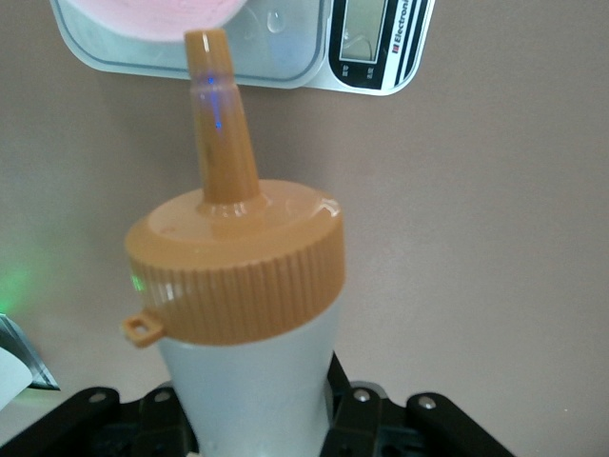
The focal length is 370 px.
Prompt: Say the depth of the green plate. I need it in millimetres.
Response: green plate not found

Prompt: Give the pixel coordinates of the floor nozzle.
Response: no floor nozzle in this image

